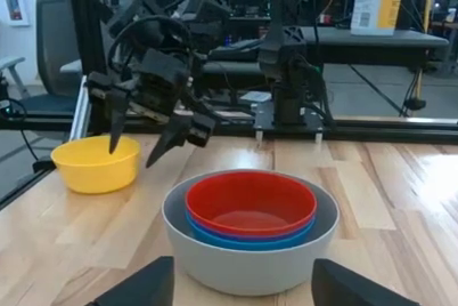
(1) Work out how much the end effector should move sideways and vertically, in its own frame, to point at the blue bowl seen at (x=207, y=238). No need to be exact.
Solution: Move the gripper 1 inch left and 3 inches down.
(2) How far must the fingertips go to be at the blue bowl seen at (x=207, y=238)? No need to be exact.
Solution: About 7 inches straight-line.
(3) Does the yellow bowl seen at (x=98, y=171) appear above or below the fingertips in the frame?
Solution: In the frame, the yellow bowl seen at (x=98, y=171) is above the fingertips.
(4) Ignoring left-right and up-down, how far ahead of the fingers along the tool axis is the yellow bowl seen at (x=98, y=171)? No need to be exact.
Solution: Approximately 14 inches.
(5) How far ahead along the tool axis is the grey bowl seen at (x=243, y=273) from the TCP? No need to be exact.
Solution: Around 6 inches forward.
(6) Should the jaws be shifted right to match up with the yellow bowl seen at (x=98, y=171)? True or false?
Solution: false
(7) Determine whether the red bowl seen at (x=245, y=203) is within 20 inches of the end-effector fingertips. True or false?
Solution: true
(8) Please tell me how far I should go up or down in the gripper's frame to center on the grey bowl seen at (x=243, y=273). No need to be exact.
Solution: The up/down move of the end effector in its own frame that lines it up with the grey bowl seen at (x=243, y=273) is 4 inches down.
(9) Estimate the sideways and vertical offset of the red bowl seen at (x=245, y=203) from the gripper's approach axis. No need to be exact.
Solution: The in-plane displacement from the gripper axis to the red bowl seen at (x=245, y=203) amounts to 1 inch right and 3 inches down.
